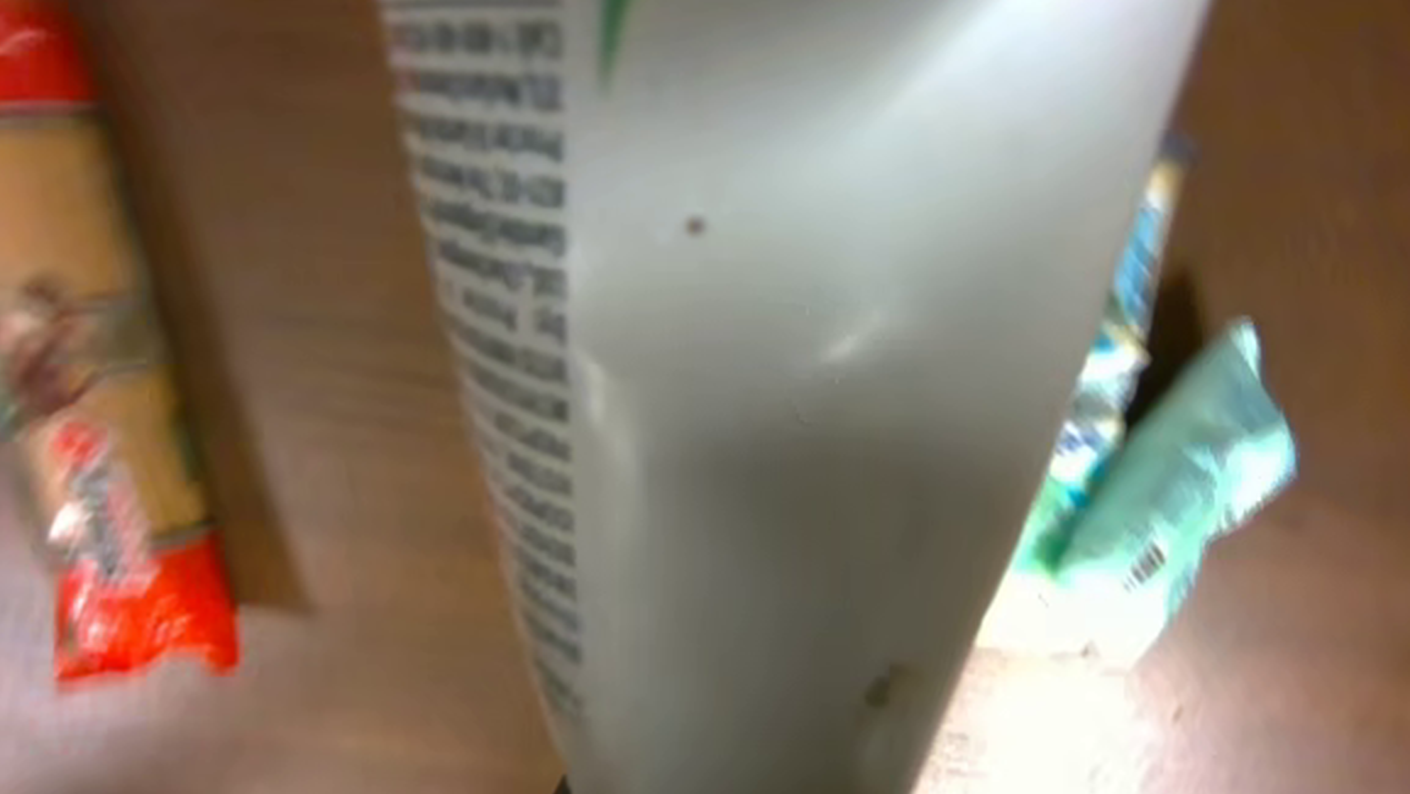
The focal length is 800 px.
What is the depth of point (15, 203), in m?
0.315
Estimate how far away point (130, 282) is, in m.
0.342
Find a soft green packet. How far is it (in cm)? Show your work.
Position in the image: (1203, 465)
Endpoints: (1065, 629), (1265, 391)
Size in the image = sqrt((1265 - 1065)^2 + (629 - 391)^2) = 311 px
Real size ≈ 12.2 cm
Depth = focal length * real size / size in the image = 800 * 12.2 / 311 = 31.4 cm
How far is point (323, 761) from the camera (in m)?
0.402
